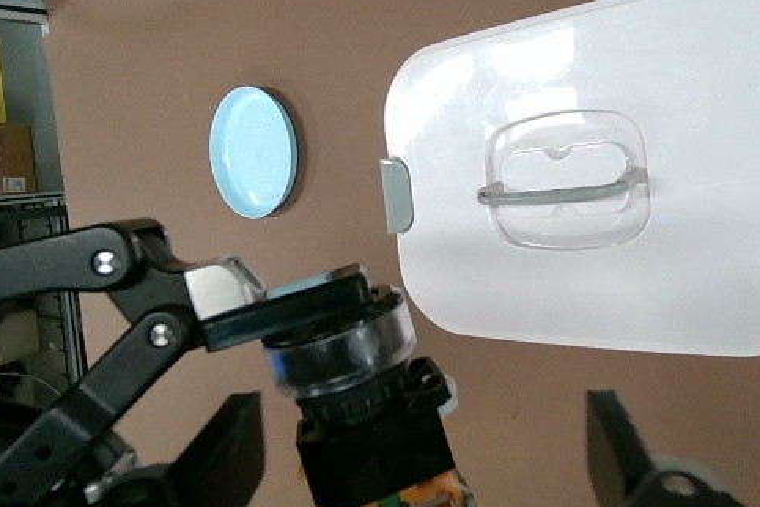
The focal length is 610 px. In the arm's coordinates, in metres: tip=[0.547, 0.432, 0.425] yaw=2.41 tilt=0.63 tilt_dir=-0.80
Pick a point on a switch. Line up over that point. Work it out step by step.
Switch: pixel (372, 436)
Where the gripper would land: (697, 248)
Offset right in the picture ≈ -0.077 m
Offset up in the picture ≈ -0.055 m
Picture right, in the arm's axes = (cos(yaw), sin(yaw)) = (cos(2.41), sin(2.41)) = (-0.744, 0.668)
Picture up, in the arm's axes = (-sin(yaw), cos(yaw)) = (-0.668, -0.744)
Move = offset right * picture right + offset up * picture up = -0.077 * (-0.744, 0.668) + (-0.055) * (-0.668, -0.744) = (0.094, -0.011) m
New position = tip + move = (0.547, 0.432) + (0.094, -0.011) = (0.641, 0.421) m
Distance to move = sqrt(0.094^2 + (-0.011)^2) = 0.095 m
Lined up before the move (within 0.02 m)? 0.095 >= 0.02, so no
